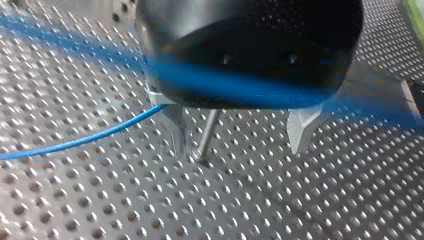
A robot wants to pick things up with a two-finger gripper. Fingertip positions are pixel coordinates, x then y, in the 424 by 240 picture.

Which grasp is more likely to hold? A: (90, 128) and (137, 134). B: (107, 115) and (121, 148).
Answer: B

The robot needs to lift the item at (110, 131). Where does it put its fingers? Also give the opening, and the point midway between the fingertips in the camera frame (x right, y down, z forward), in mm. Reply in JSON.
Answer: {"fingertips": [[106, 122], [116, 144]], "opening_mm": 29, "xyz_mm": [-99, 4, 288]}

